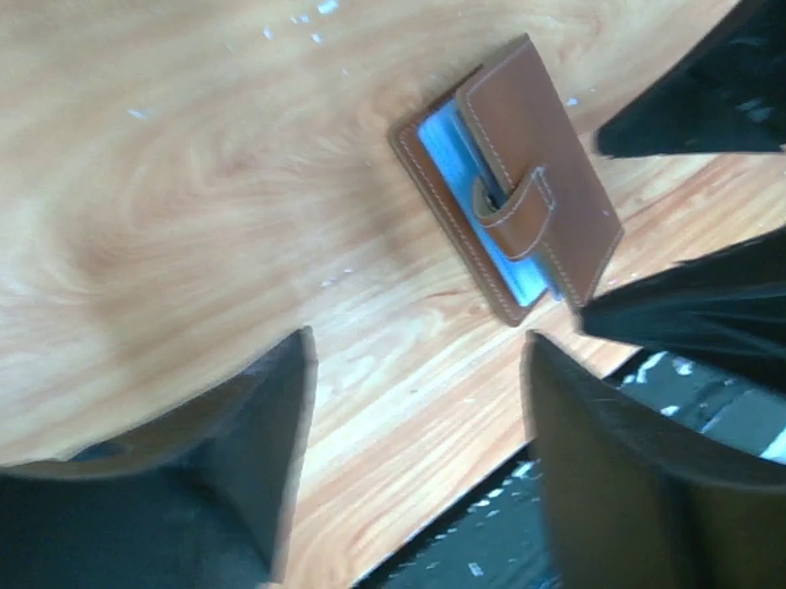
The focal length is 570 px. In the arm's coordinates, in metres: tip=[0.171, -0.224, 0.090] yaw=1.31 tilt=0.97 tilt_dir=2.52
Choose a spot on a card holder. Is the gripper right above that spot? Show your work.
Card holder: pixel (535, 218)
Where the gripper would land: (321, 319)
Gap right in the picture ~ 0.070 m
Gap up in the picture ~ 0.040 m
Picture right, in the arm's axes = (cos(yaw), sin(yaw)) = (cos(1.31), sin(1.31)) = (0.258, 0.966)
Picture up, in the arm's axes = (-sin(yaw), cos(yaw)) = (-0.966, 0.258)
Move = gap right * picture right + gap up * picture up = 0.070 * (0.258, 0.966) + 0.040 * (-0.966, 0.258) = (-0.021, 0.078) m
Goal = tip + move = (0.171, -0.224) + (-0.021, 0.078) = (0.150, -0.146) m
Length of the move = sqrt((-0.021)**2 + 0.078**2) = 0.081 m
Lined up (within 0.02 m)? 0.081 >= 0.02, so no
